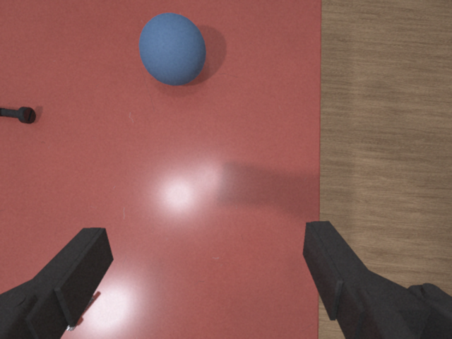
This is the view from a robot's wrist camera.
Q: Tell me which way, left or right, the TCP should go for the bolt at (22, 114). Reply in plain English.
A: For the bolt at (22, 114), it's left.
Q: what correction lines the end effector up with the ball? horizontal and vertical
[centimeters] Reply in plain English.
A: Move 3.2 cm to the left and 8.2 cm up to align with the ball.
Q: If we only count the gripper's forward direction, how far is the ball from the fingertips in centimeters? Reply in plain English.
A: 12.3 cm.
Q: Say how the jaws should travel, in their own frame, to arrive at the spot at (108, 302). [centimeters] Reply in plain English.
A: The spot at (108, 302) is 8.8 cm to the left, 11.0 cm down and 6.0 cm forward.
